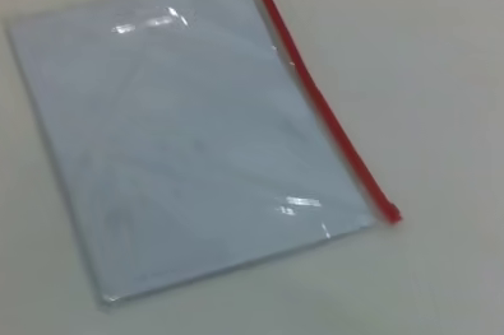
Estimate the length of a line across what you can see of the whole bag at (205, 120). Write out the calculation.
Real size ≈ 23.1 cm
Endpoints: (55, 170), (314, 85)
Apparent size = √((314 − 55)² + (170 − 85)²) = 273 px
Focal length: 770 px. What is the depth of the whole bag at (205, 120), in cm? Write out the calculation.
Distance = focal length × real size / apparent size = 770 × 23.1 / 273 = 65.2 cm
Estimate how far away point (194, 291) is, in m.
0.551
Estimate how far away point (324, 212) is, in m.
0.597
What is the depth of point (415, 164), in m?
0.629
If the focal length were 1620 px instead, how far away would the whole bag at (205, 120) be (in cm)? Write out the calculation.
Distance = focal length × real size / apparent size = 1620 × 23.1 / 273 = 137.1 cm
